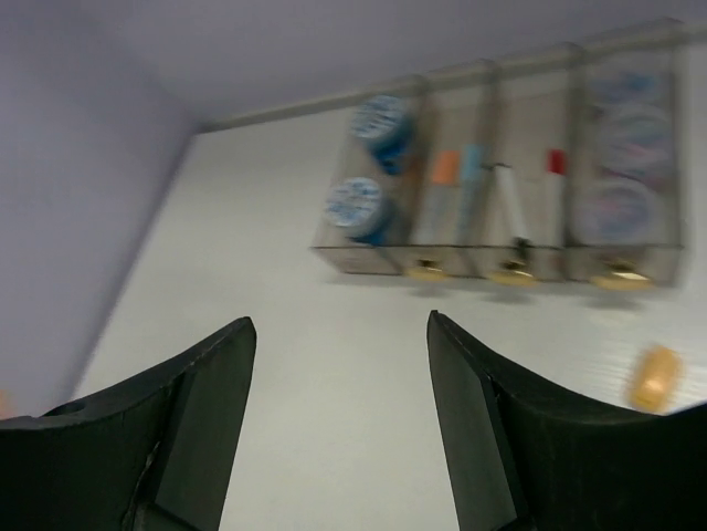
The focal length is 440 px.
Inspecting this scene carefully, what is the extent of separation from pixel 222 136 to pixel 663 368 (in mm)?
712

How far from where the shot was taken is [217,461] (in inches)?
4.25

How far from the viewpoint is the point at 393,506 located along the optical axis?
36.2 centimetres

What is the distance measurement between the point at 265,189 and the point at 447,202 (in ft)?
0.95

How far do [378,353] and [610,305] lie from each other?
0.21m

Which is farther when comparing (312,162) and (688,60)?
(312,162)

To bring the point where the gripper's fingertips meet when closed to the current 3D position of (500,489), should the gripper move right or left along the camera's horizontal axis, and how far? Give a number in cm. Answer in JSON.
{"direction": "right", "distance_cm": 3.0}

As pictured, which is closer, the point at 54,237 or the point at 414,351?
the point at 414,351

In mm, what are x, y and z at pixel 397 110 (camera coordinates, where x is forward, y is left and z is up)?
(462, -44, 168)

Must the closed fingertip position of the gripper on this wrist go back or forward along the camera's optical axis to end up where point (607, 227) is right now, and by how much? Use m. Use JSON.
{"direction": "forward", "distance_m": 0.174}

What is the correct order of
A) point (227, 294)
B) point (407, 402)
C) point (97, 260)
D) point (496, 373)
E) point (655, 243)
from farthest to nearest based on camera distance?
point (97, 260)
point (227, 294)
point (407, 402)
point (655, 243)
point (496, 373)

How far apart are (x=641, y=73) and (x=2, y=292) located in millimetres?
796

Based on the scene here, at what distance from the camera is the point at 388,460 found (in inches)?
14.97

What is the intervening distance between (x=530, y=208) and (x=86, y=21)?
0.71 meters

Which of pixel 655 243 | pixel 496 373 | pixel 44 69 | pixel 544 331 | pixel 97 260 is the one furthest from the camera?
pixel 97 260

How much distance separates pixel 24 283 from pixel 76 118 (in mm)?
259

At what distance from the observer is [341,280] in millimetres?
491

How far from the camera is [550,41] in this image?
1.604 feet

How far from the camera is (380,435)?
393 millimetres

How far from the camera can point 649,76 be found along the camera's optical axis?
1.169 ft

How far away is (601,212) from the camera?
0.33 m

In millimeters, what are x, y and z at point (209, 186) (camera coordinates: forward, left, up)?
(714, 240, 135)

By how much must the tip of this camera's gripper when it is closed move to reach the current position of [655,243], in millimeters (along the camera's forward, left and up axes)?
(145, -209, 36)

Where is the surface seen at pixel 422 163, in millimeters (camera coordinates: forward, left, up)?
(486, -74, 117)

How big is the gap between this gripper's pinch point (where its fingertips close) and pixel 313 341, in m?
0.33

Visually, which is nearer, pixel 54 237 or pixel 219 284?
pixel 219 284

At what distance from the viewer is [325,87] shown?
0.67 meters
